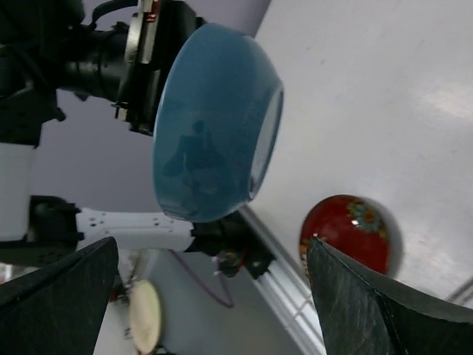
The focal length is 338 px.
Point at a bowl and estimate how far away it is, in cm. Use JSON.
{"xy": [212, 126], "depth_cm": 15.0}
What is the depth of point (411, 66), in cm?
46.7
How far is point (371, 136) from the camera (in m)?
0.508
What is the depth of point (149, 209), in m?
0.957
